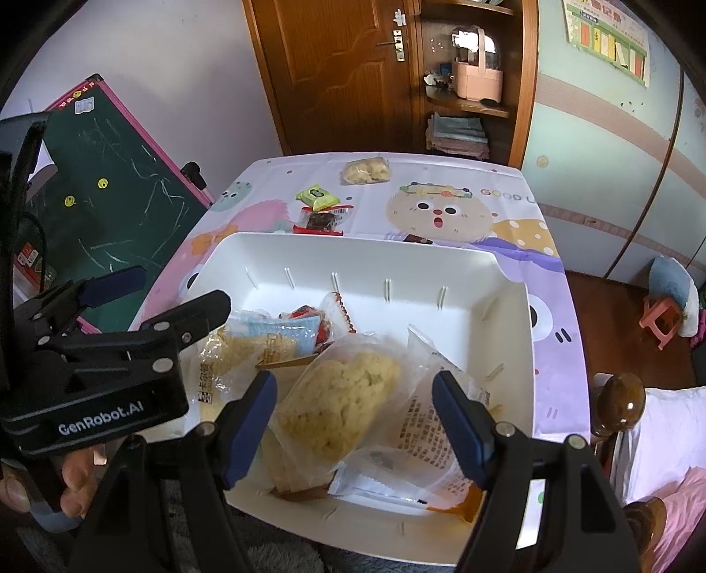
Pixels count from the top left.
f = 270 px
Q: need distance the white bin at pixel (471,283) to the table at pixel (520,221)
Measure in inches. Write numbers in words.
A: nine inches
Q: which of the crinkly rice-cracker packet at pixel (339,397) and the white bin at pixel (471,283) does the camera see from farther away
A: the white bin
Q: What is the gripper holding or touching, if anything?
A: nothing clearly held
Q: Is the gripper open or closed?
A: open
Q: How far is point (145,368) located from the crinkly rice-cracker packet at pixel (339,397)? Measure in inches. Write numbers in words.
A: five inches
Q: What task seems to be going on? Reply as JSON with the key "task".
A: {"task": "moving packaged snacks between the bin and the table"}
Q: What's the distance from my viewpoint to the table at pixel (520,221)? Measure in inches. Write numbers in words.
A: fourteen inches
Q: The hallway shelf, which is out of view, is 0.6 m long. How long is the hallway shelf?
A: 0.6 m
